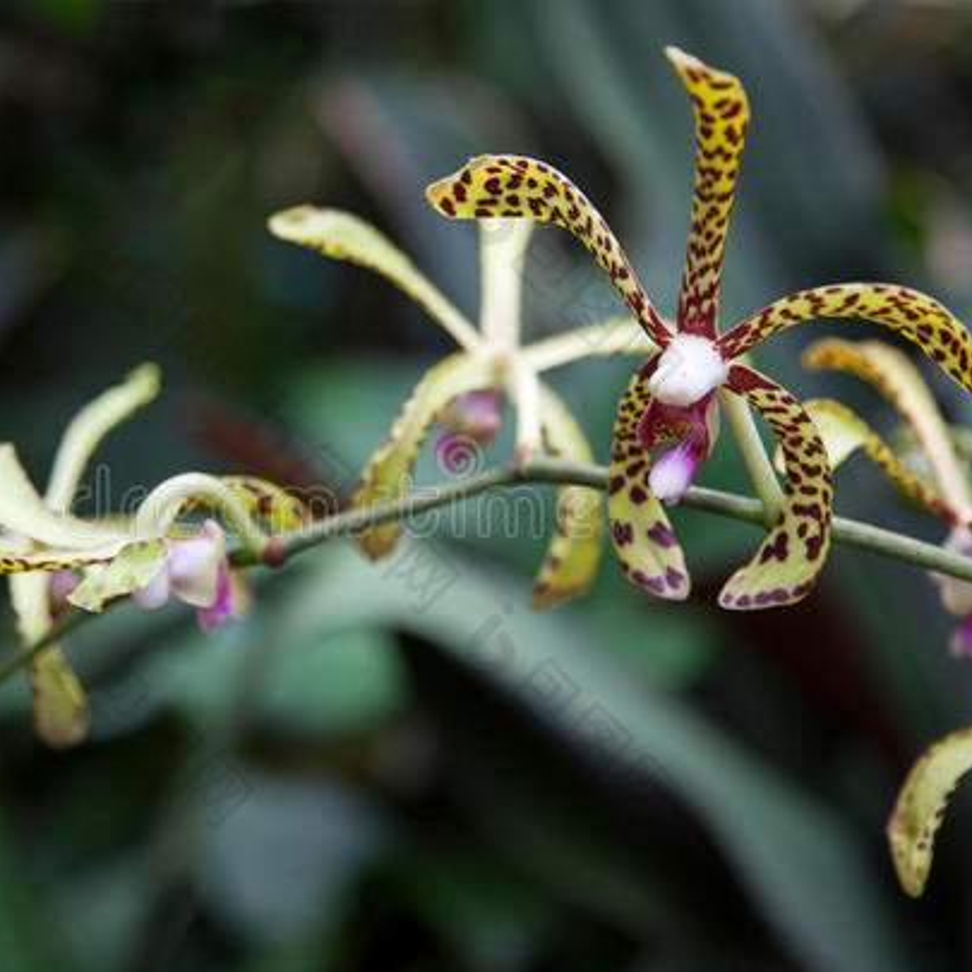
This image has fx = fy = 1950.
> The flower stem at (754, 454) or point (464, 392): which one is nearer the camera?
flower stem at (754, 454)
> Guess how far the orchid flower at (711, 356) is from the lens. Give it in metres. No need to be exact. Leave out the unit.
0.19
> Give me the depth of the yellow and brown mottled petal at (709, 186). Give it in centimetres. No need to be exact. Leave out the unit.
19
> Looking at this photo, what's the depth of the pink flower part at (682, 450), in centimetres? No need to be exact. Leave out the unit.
19
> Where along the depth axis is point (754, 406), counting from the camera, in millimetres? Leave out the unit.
190
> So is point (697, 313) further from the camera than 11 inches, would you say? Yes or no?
No
